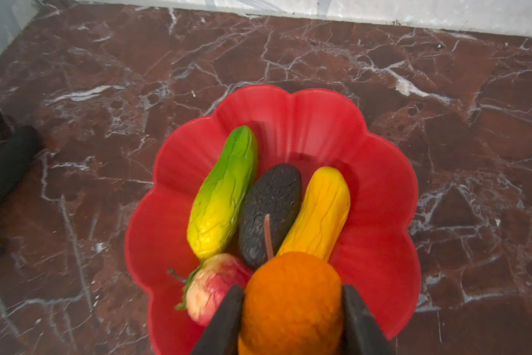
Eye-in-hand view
> distance camera the green-yellow fruit @ (227, 183)
238 mm
> How broad is the dark avocado?
47 mm
> Please check if the green-yellow fruit @ (227, 183)'s width goes beyond 20 mm.
Yep
> between the dark avocado and the fruit bowl which is further from camera
The fruit bowl
